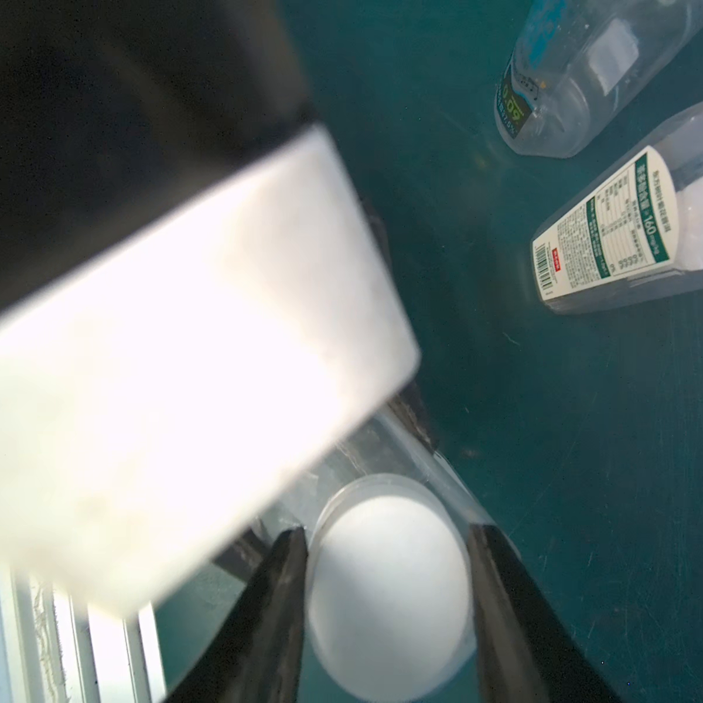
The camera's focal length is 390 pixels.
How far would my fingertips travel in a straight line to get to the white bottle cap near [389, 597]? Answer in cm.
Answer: 1.0 centimetres, roughly.
